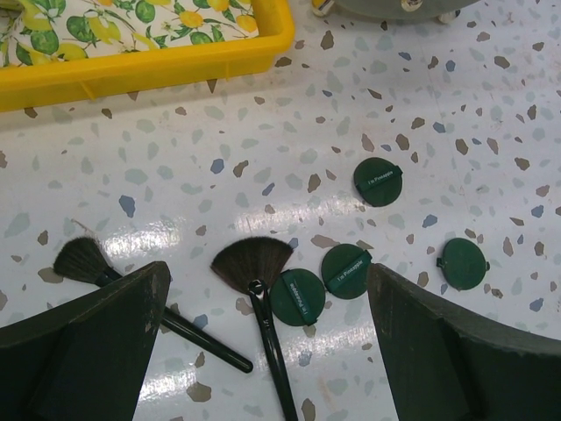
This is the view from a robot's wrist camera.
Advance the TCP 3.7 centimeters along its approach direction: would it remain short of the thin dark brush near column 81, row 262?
yes
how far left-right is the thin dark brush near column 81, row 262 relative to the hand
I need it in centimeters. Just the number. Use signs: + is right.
-16.2
